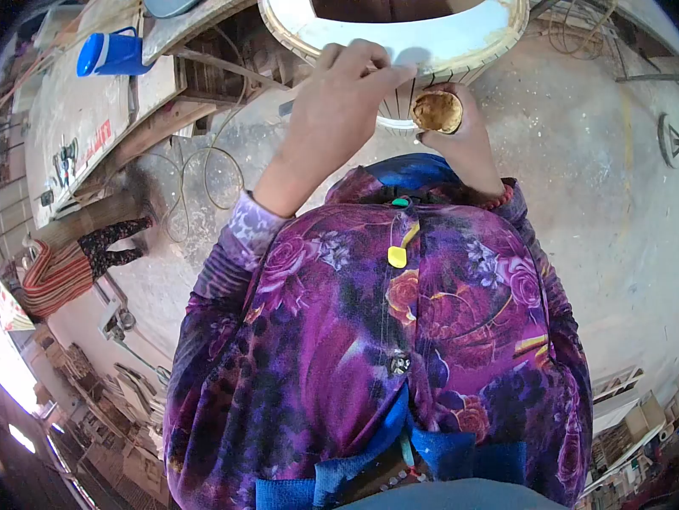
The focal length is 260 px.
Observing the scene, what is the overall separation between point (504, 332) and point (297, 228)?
175mm

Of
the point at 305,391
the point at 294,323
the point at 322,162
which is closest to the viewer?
the point at 305,391

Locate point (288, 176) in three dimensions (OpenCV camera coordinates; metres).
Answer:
(-0.045, -0.069, 0.222)

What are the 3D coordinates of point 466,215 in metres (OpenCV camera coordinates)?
(0.102, -0.032, 0.191)

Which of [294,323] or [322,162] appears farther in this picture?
[322,162]

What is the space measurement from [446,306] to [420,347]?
0.032 m

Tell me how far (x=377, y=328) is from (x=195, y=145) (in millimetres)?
1573

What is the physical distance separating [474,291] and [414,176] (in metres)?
0.174

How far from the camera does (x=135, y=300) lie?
1977 mm

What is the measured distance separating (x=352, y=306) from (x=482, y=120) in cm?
23.9

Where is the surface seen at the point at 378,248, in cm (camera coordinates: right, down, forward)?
(2.7, -0.5, 18.3)

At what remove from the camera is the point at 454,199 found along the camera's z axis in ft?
0.891

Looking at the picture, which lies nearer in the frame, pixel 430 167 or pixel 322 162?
pixel 322 162

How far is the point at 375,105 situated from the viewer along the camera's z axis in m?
0.184

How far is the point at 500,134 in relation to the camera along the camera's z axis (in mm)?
938

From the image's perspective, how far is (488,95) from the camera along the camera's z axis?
2.917 feet

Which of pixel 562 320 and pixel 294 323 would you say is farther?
pixel 562 320

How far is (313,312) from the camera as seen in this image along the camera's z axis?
164mm

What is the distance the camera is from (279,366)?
0.494ft

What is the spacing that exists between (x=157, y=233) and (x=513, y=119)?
225.5 centimetres

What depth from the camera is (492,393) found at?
125mm

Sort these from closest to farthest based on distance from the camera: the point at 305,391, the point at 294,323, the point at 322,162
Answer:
the point at 305,391
the point at 294,323
the point at 322,162

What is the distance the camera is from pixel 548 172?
0.935m
